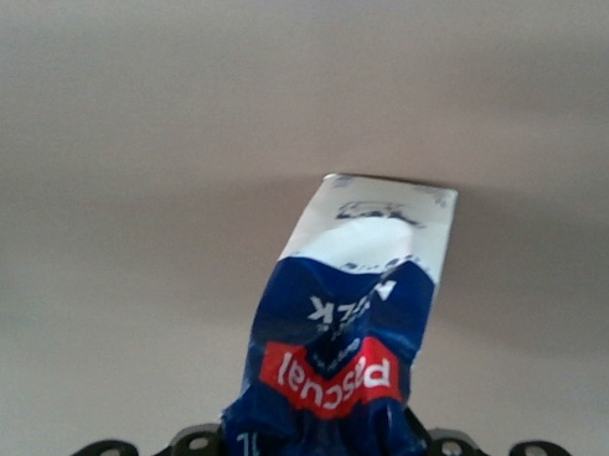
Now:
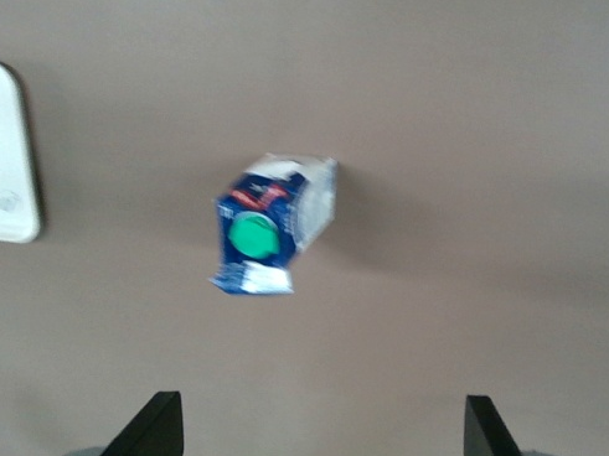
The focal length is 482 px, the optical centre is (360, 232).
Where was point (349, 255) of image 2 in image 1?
[479, 338]
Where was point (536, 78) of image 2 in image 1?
out of view
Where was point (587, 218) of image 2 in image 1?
out of view
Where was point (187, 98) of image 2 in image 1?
[150, 83]
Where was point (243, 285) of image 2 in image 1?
out of view
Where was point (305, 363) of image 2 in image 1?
out of view
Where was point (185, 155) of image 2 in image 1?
[165, 190]
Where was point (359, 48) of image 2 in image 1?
out of view
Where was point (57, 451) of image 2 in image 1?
out of view
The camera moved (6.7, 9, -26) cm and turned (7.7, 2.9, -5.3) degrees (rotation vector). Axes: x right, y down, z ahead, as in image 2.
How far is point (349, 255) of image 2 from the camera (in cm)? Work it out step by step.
Same point in image 1: (479, 338)
Lens distortion: small
With the camera's turn undone = (479, 338) rotated by (-7.7, -2.9, 5.3) degrees = (444, 417)
Parallax in y = 417 - 255 = 162 px
Pixels from centre = 417 - 232 = 185 px
Depth = (focal length * move down - pixels from centre * move ahead) / parallax = (482 * 9 - 185 * (-26)) / 162 = (4338 - (-4810)) / 162 = 9148 / 162 = 56.5 cm
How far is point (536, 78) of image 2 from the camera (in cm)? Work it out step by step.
Same point in image 1: out of view, so can't triangulate
Depth: about 47.8 cm
